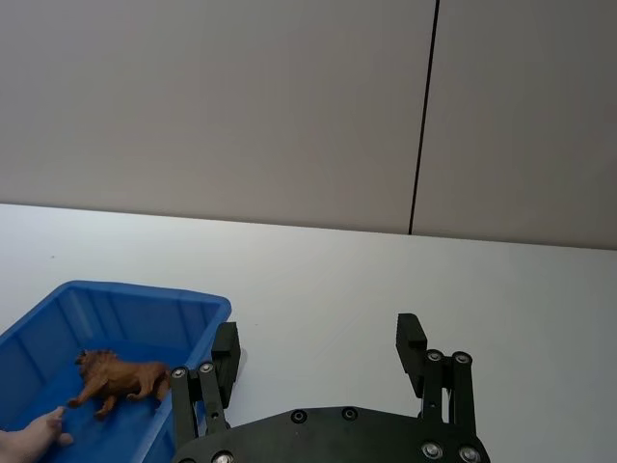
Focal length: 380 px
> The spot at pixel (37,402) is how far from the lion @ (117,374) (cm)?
Straight-line distance, the lion @ (117,374) to the spot at pixel (37,402): 7.9 cm.
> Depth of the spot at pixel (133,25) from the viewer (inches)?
The estimated depth of the spot at pixel (133,25) from the camera is 19.5 in.
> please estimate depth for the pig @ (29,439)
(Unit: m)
Along the camera's viewing axis, the pig @ (29,439) is 0.285 m out.
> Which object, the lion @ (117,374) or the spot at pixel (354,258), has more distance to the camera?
Looking at the lion @ (117,374) and the spot at pixel (354,258), the one further back is the spot at pixel (354,258).
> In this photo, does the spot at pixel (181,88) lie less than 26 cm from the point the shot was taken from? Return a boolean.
false
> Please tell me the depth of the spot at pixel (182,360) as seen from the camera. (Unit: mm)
The spot at pixel (182,360) has a depth from the camera of 376 mm.
